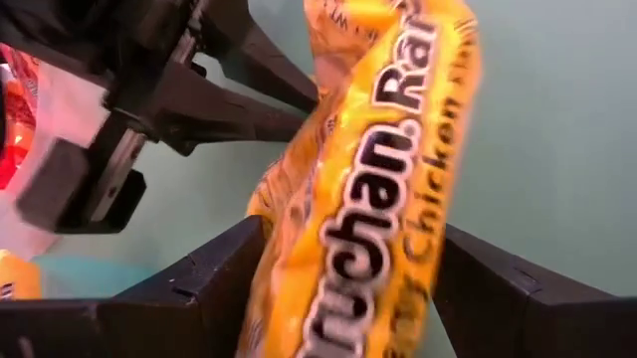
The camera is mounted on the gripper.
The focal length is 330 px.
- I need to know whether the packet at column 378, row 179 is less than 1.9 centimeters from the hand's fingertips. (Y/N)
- N
